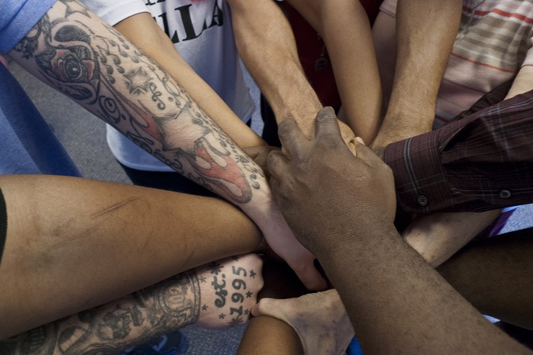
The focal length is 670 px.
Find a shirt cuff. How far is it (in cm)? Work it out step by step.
Pixel: (418, 173)
Edges: (409, 138), (428, 212)
Apparent span = sqrt((428 - 409)^2 + (212 - 138)^2) = 76 px
True span ≈ 9.5 cm
Distance = focal length * true span / apparent span = 670 * 9.5 / 76 = 83.8 cm
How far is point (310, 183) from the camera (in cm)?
80.5
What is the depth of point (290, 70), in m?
1.018
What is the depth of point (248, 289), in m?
0.875
